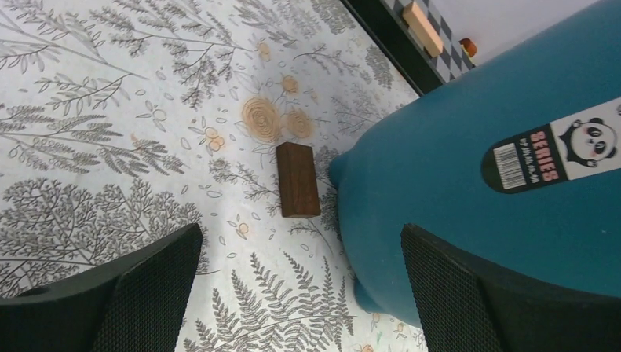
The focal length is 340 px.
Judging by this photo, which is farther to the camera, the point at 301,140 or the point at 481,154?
the point at 301,140

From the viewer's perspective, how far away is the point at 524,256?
17.4cm

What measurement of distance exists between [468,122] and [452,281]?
13.4cm

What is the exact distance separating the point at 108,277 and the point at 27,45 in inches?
6.64

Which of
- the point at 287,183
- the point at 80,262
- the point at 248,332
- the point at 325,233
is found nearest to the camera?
the point at 80,262

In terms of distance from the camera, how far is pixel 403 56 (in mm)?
463

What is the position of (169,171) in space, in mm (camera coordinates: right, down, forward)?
(-89, -3, 213)

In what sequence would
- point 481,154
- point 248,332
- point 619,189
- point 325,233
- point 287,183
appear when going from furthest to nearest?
point 325,233 → point 287,183 → point 248,332 → point 481,154 → point 619,189

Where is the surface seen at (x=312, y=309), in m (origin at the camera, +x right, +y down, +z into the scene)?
(0.002, 0.104, 0.262)

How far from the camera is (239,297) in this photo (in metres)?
0.223

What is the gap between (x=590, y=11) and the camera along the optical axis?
0.574 feet

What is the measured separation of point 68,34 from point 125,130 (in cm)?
6.3

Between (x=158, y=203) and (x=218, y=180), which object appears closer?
(x=158, y=203)

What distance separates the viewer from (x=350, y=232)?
267 millimetres

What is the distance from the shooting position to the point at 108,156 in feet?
0.628

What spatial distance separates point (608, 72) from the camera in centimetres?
15.3

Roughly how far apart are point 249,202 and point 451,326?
175 millimetres

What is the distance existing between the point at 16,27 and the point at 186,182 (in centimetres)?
12.0

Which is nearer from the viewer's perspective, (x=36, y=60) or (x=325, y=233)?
(x=36, y=60)

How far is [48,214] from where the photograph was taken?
0.165 m

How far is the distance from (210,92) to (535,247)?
0.749 ft

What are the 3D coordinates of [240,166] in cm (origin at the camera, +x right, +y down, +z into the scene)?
(-5.2, -0.7, 25.2)

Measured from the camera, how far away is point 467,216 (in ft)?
0.636
